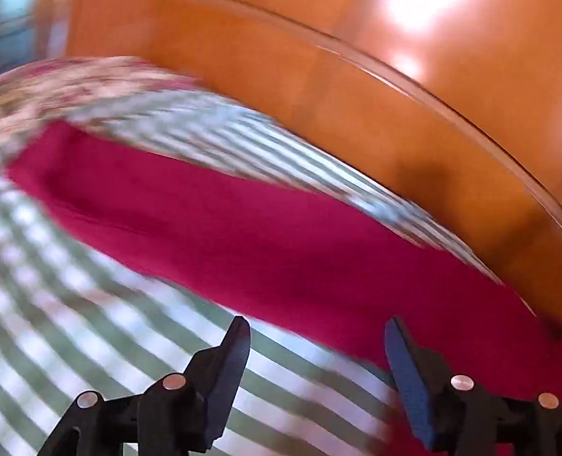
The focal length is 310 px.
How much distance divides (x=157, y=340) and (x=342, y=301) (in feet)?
0.450

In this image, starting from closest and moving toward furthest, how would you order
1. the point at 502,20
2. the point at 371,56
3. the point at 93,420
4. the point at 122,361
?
the point at 93,420 → the point at 122,361 → the point at 502,20 → the point at 371,56

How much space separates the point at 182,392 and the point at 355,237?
0.733ft

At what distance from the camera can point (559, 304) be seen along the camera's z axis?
1.241ft

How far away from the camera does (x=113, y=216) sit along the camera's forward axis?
0.202 m

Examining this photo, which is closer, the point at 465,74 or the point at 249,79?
the point at 465,74

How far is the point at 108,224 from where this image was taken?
19.4 cm

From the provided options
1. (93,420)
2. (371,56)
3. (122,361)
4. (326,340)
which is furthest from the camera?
(371,56)

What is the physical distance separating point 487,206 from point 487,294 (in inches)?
6.49

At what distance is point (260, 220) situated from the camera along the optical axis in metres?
0.247

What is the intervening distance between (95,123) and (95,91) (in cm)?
8.3

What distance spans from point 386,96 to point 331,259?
27.2cm

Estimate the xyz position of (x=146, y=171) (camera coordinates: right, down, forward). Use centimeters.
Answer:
(-11.6, -5.0, 24.7)

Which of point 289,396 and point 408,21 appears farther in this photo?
point 408,21

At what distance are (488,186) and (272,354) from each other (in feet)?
1.236

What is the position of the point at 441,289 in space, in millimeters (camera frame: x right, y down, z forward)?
(154, 58, 266)

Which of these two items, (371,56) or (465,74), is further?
(371,56)

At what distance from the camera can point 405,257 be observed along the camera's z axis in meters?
0.278

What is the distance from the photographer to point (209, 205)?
0.242 m

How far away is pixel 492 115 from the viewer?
32.1cm

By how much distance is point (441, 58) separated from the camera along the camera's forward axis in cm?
31.9

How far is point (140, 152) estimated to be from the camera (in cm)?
26.1

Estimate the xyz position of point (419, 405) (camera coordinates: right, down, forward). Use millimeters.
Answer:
(38, 50, 70)
